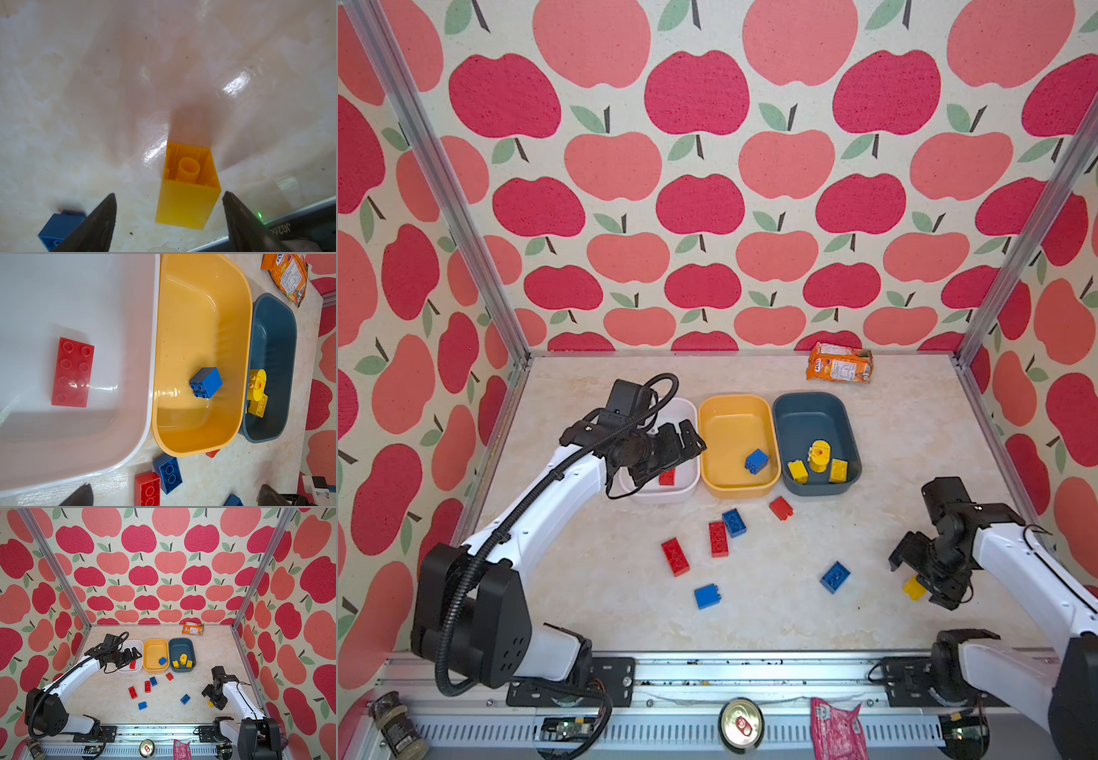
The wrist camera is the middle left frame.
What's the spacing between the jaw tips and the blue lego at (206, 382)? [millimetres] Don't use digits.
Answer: one hundred ninety-three millimetres
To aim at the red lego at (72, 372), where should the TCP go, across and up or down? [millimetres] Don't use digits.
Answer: left: one hundred four millimetres, up: twenty-eight millimetres
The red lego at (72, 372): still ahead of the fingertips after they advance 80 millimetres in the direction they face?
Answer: yes
